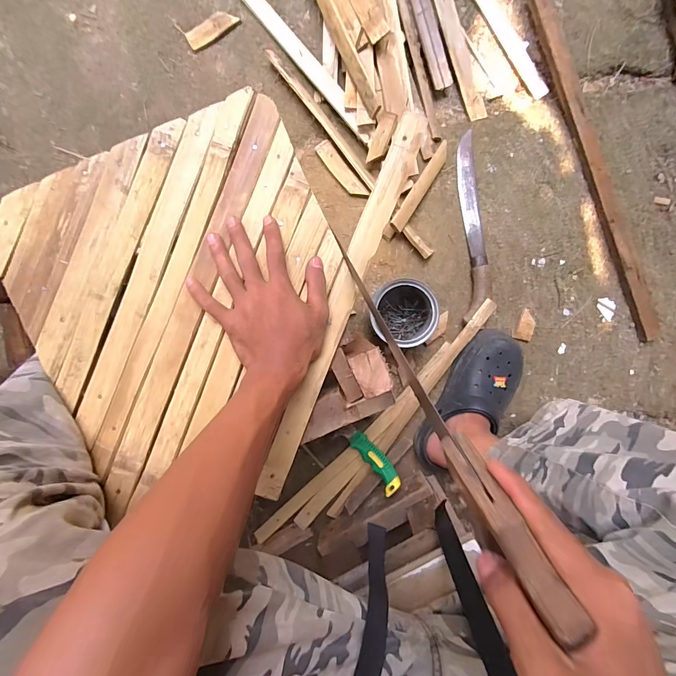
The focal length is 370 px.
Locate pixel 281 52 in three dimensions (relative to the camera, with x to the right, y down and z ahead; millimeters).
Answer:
(-101, -516, 657)

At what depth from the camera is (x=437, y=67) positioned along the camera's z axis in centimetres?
66.3

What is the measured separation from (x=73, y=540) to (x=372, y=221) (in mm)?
368

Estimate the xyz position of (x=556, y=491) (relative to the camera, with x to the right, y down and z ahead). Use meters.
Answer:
(0.274, 0.191, 0.456)

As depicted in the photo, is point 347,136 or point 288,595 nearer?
point 288,595

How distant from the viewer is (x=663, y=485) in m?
0.384

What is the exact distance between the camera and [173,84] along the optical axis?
67.5cm

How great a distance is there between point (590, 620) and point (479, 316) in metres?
0.515

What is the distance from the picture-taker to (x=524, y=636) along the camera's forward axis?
193mm

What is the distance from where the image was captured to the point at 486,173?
670mm

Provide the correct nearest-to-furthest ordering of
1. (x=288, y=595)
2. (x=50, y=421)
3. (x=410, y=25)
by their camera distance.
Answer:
(x=288, y=595) → (x=50, y=421) → (x=410, y=25)

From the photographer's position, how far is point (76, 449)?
14.68 inches

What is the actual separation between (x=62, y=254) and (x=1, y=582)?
31.6cm

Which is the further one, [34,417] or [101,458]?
[101,458]

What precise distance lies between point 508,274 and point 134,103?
2.522ft

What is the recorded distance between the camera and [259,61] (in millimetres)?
666

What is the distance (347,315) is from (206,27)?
0.643 m

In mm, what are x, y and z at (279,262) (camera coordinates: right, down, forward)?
(-60, -79, 379)

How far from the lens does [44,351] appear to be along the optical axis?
1.331ft

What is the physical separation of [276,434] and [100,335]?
221 mm

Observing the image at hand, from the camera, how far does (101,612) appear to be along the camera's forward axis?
6.99 inches

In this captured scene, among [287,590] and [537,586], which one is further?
[287,590]

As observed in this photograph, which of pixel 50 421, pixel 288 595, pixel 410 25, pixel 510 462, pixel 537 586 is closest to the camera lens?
pixel 537 586
